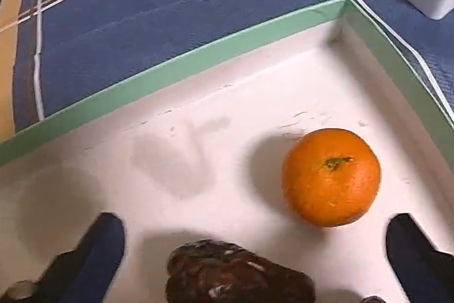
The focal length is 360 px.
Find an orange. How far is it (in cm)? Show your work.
Pixel: (332, 173)
Edge pixels: (296, 212), (366, 142)
Span in pixels = √((366 − 296)² + (212 − 142)²) = 99 px
Physical span ≈ 3.7 cm
Depth = focal length × physical span / span in pixels = 360 × 3.7 / 99 = 13.5 cm
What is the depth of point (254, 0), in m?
0.208
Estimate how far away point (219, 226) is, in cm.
14.7
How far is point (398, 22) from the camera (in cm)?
19.7
